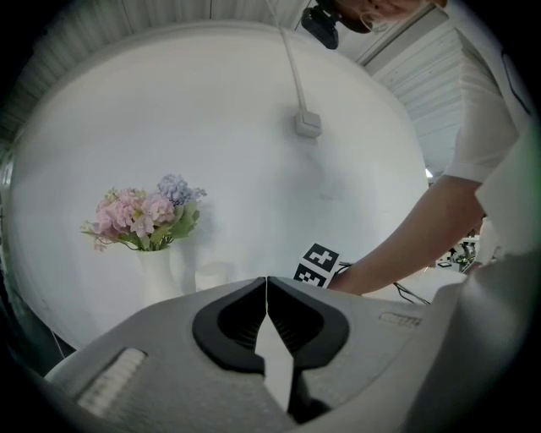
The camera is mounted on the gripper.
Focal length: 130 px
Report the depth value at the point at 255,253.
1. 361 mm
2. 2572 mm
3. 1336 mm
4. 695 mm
1.
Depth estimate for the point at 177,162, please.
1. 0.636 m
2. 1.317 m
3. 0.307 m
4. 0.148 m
3.
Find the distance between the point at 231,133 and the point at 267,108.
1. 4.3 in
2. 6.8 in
2.
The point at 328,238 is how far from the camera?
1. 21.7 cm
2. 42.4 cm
2.
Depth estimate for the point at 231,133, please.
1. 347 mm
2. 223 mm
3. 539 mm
1.
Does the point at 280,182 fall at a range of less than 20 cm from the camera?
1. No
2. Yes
1.
